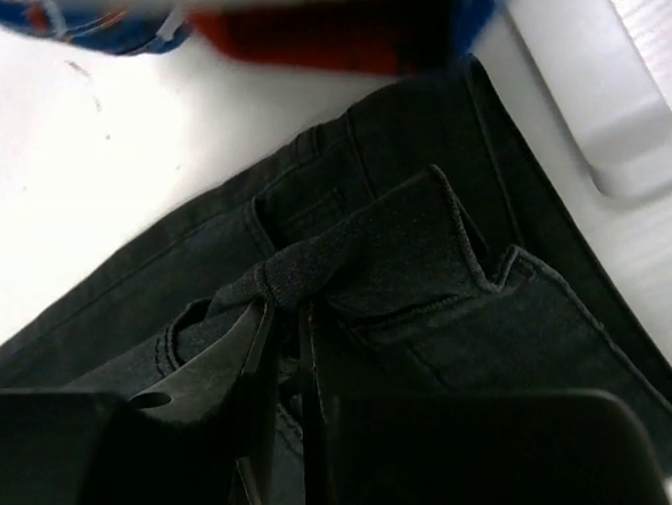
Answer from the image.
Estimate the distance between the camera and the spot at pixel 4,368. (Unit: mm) Roughly 375 millimeters from the viewpoint.
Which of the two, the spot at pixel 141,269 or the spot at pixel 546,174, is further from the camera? The spot at pixel 141,269 is farther.
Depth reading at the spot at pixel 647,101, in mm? Roughly 177 millimeters.
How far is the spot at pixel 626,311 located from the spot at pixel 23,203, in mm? Roughly 369 millimeters.
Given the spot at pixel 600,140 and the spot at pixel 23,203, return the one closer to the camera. Going with the spot at pixel 600,140.
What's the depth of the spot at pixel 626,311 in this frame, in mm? Roughly 199 millimeters.
